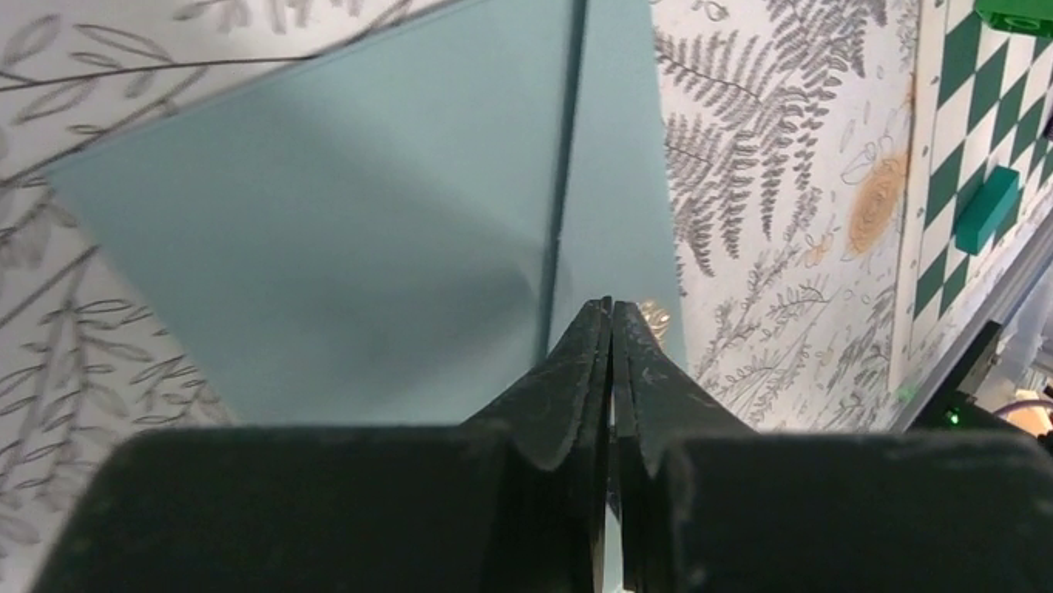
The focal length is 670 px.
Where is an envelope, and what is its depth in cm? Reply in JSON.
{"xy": [365, 226], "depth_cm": 12.2}
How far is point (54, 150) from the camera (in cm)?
8.7
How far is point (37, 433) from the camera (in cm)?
9.8
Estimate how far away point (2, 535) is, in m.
0.100
